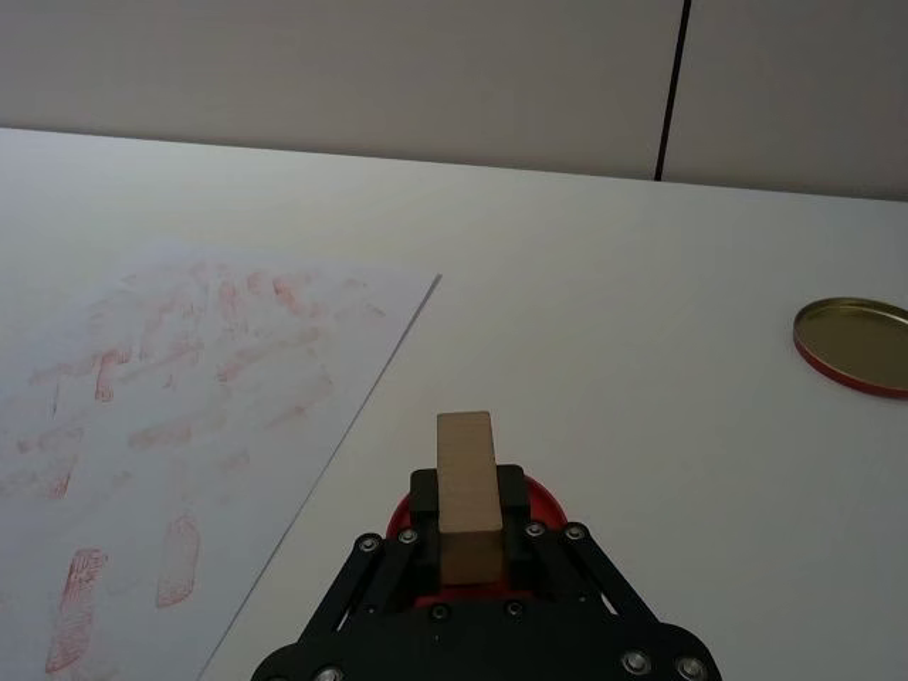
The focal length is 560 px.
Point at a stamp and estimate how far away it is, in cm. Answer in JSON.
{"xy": [467, 490], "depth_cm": 16.6}
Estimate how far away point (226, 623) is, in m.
0.189
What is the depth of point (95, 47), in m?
0.494
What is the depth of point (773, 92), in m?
0.353
